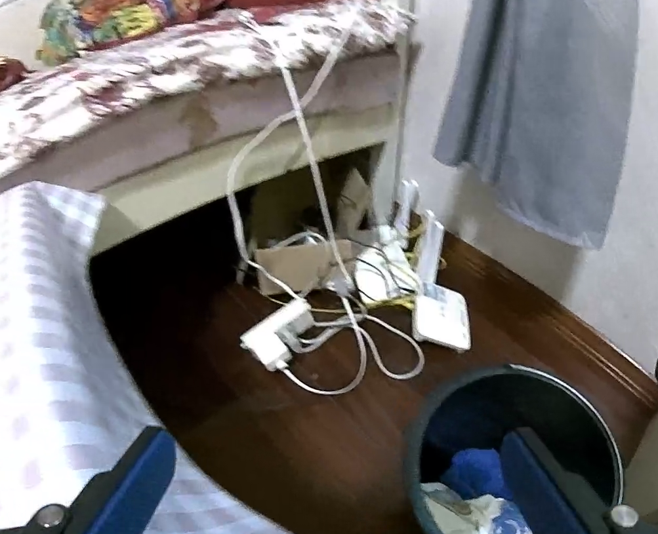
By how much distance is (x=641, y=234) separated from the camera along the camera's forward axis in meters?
0.520

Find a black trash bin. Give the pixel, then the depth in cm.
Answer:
[516,377], 39.7 cm

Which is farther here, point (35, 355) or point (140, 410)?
point (140, 410)

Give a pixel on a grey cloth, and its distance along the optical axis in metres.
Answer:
[542, 68], 0.404 metres

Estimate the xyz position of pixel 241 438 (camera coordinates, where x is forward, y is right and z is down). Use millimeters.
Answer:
(583, -141, 269)

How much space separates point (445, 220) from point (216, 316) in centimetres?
54.9

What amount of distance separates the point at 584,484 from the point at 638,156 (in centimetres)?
63.6

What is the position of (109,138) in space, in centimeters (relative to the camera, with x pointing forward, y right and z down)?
(46.4, -29.1, -18.1)

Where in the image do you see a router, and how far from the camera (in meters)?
(441, 317), 0.737 meters

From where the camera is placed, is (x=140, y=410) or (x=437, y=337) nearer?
(x=140, y=410)

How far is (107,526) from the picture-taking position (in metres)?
0.061

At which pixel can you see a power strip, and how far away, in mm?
(277, 333), 697 mm

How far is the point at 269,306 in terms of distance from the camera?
80.9 centimetres

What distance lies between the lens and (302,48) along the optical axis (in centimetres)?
57.2

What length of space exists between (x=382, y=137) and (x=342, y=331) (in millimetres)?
427

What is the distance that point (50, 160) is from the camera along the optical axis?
41.5 cm

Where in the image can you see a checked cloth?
(18,363)

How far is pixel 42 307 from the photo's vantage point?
21.4cm

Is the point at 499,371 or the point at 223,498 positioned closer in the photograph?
the point at 223,498

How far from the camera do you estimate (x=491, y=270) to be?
2.702 ft

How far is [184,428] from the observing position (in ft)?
1.940

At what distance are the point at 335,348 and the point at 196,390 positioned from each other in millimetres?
264

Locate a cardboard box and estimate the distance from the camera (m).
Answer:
(300,265), 0.795 m
